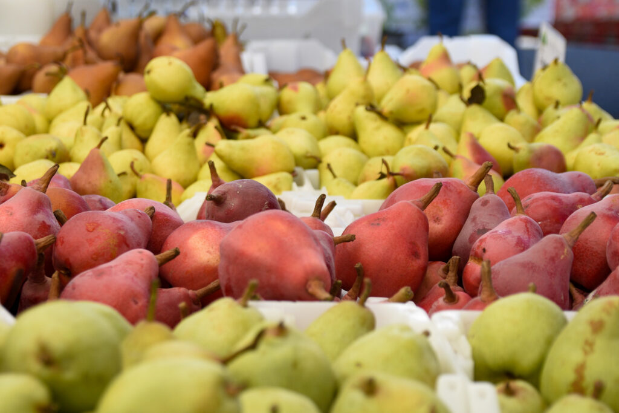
Before I pick it up, is the pear with russet skin at (376, 132) wider than 2.6cm? (Y/N)
Y
Estimate the camera's range to the pear with russet skin at (376, 132). In cm, please.
127.8cm
What is the Euclidean distance between the white paper sign at (549, 46) and the pear stem at (152, 300) in cm?
125.2cm
Jaw opening for the pear stem at (152, 300) in cm?
0.5cm
I'm curious how long the pear stem at (152, 300) is. In cm, please.
2.8cm
How far back from the lens is the white paper sign in cm?
168.0cm
From the camera, how far is the green pear at (390, 355) in cm?
61.8cm
